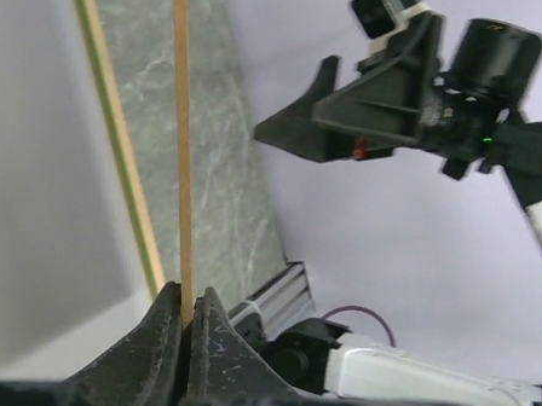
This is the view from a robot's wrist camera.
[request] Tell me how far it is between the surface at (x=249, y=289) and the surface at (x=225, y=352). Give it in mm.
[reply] 640 mm
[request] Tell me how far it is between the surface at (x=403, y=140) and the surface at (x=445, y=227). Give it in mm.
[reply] 415 mm
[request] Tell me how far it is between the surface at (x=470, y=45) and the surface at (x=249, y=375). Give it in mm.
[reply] 436 mm
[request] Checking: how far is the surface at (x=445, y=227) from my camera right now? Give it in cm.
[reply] 77.5 cm
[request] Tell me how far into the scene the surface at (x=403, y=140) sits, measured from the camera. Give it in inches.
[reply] 15.7 in
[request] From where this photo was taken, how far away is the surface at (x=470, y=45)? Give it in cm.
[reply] 45.4 cm
